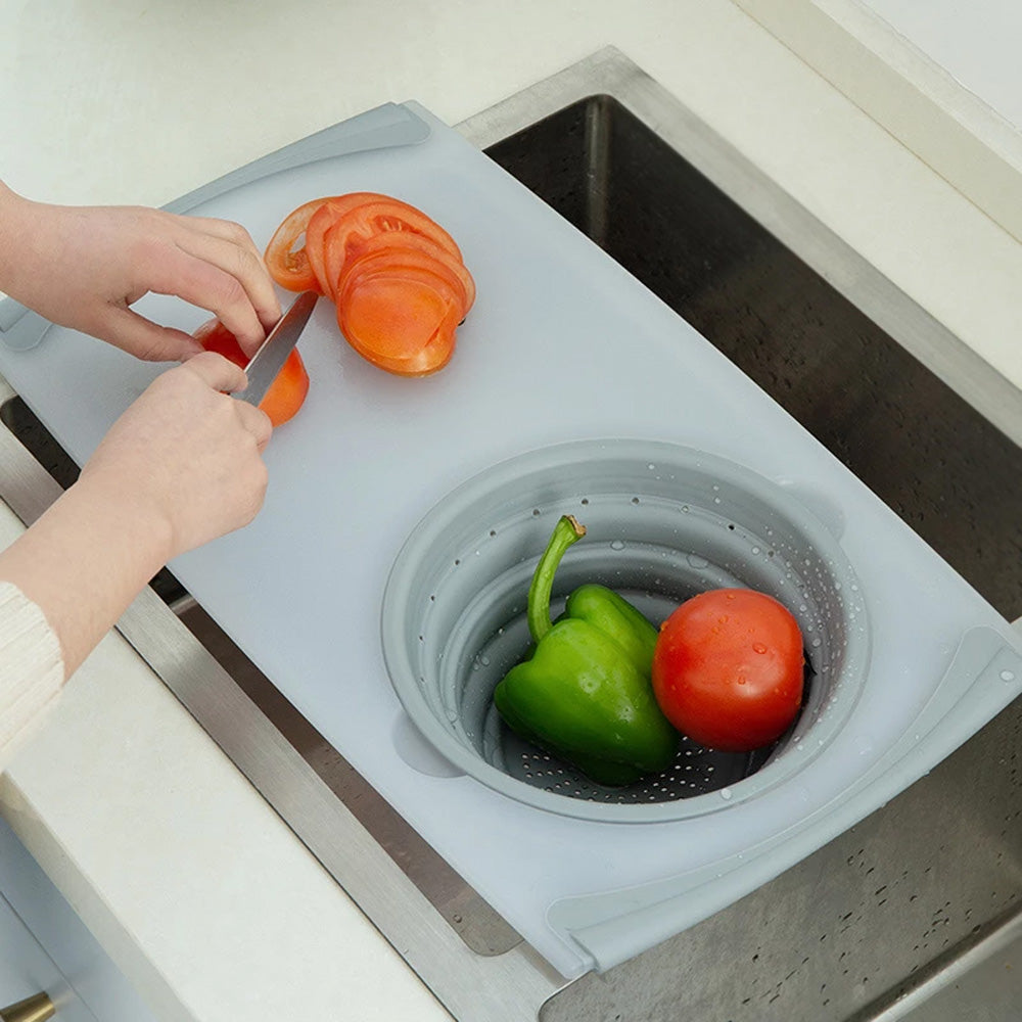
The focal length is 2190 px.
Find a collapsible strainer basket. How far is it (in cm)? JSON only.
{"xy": [636, 558], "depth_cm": 109.9}
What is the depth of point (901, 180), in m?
1.204
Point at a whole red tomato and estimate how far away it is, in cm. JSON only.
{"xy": [729, 668], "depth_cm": 97.9}
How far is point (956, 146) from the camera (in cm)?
118.8
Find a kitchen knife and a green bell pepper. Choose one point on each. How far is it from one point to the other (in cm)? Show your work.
Kitchen knife: at (276, 349), depth: about 105.3 cm
Green bell pepper: at (588, 679), depth: about 101.8 cm
Difference in the image plane: about 21.5 cm
Depth difference = 105.3 - 101.8 = 3.5 cm
Distance = sqrt(difference in the image plane^2 + depth difference^2) = sqrt(21.5^2 + 3.5^2) = 21.8 cm
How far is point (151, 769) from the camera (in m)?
1.005
